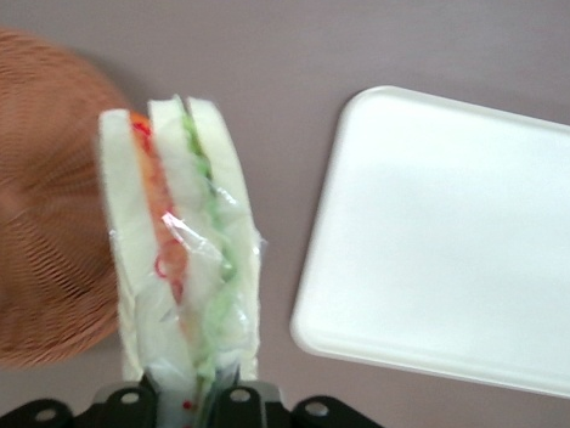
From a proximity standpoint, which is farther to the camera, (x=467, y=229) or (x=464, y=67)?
(x=467, y=229)

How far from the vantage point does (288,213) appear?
0.453 m

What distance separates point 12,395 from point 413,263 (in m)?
0.437

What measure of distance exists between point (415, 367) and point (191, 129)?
0.406m

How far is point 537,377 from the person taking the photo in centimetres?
51.5

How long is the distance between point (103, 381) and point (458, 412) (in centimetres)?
37.9

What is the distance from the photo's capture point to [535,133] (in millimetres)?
447

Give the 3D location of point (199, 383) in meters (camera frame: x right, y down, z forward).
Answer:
(-0.025, 0.049, 0.136)

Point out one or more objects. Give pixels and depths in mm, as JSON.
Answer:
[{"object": "sandwich", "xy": [181, 258], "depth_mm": 156}]

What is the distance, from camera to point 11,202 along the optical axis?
0.417 meters

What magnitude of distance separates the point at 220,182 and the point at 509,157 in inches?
14.32

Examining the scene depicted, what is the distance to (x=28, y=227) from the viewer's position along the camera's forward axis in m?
0.424

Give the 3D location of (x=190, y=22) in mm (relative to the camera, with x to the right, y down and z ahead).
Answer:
(-83, -167, 402)

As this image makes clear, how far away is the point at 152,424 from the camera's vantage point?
11.2cm

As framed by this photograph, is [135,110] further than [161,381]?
Yes

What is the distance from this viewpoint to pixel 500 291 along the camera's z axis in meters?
0.486

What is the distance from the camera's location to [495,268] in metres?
0.479

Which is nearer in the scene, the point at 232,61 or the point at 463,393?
the point at 232,61
